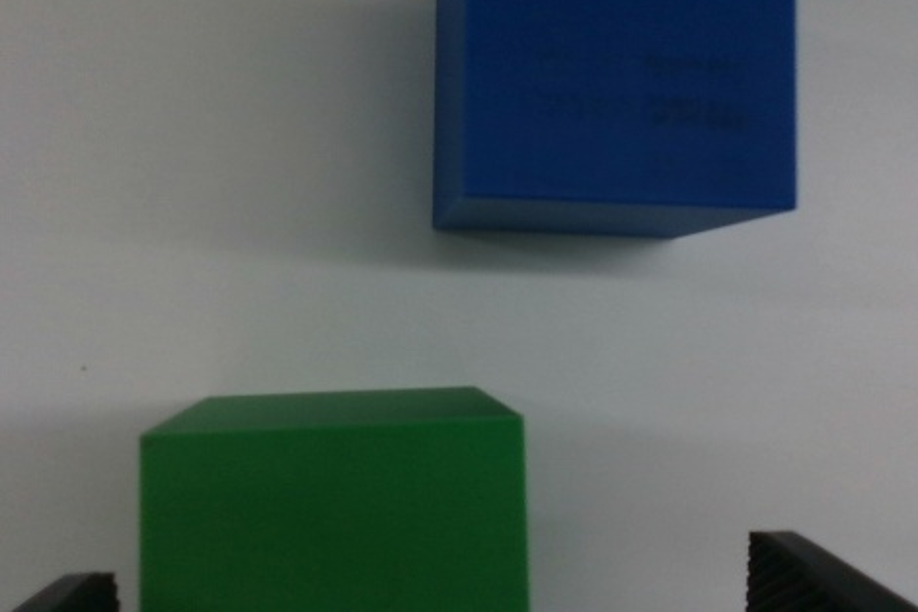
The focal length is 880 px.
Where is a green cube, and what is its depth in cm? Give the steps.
Location: (334, 497)
Edges: (141, 499), (525, 499)
Size in the image = 525 - 141 = 384 px
Real size: about 4.9 cm
Distance = focal length * real size / size in the image = 880 * 4.9 / 384 = 11.2 cm
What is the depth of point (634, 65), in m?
0.116
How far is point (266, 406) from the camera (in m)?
0.139
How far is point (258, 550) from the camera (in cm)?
11.2
